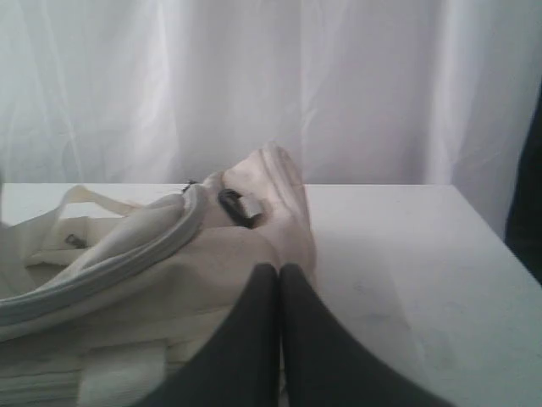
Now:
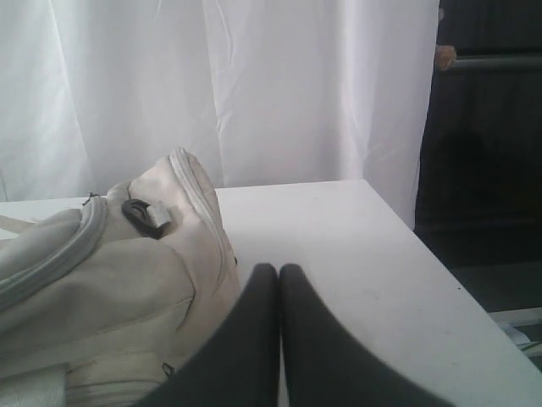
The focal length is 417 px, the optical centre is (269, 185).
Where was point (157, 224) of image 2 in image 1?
[250, 215]
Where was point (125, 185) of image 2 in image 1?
[219, 174]
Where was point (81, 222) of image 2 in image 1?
[185, 207]
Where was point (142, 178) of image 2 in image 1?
[235, 169]
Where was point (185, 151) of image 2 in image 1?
[276, 145]
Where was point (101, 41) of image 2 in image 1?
[198, 37]
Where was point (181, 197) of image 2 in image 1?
[271, 191]
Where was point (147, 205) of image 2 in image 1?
[240, 196]
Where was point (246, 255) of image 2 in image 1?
[325, 254]
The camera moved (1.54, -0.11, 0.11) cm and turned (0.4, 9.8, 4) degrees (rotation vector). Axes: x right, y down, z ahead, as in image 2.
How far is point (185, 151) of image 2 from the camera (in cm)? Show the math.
Match in image 1: (276, 145)
Lens distortion: small
Without the rotation = (276, 145) rotated by (-0.4, -9.8, -4) degrees = (201, 150)
Parallax in x = 201 − 185 = 16 px
Pixels from centre = 201 − 269 = -68 px
Depth = (focal length × move right − pixels from centre × move ahead) ÷ parallax = (417 × 1.54 − (-68) × 0.11) ÷ 16 = (642.18 − (-7.48)) ÷ 16 = 649.66 ÷ 16 = 40.6 cm
